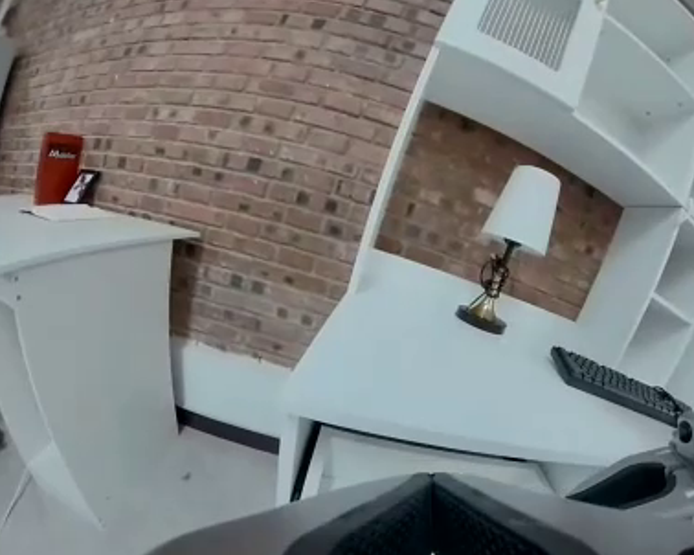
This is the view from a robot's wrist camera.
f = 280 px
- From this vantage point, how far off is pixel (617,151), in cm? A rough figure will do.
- 42cm
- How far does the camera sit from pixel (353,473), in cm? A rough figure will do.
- 33cm
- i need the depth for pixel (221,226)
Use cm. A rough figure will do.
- 90cm
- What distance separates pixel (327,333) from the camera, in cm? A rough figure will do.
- 35cm
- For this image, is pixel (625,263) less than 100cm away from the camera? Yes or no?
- yes
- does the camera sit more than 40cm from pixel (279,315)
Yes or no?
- yes
